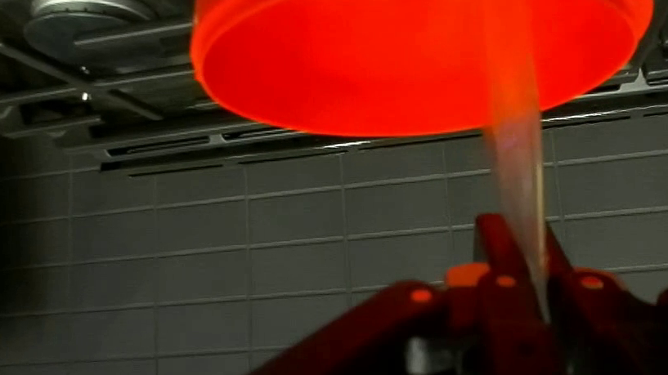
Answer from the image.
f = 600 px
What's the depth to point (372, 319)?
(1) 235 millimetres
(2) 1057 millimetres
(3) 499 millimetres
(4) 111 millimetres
(4) 111 millimetres
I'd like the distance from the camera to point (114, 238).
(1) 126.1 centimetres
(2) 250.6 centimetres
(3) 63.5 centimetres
(3) 63.5 centimetres
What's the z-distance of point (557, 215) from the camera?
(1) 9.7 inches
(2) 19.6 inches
(2) 19.6 inches
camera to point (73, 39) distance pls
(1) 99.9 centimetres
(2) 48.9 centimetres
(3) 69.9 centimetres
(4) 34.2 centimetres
(4) 34.2 centimetres
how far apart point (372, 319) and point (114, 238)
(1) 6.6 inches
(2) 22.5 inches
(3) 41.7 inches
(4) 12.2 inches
(2) 22.5 inches
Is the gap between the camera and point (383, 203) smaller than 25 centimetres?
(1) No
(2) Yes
(1) No
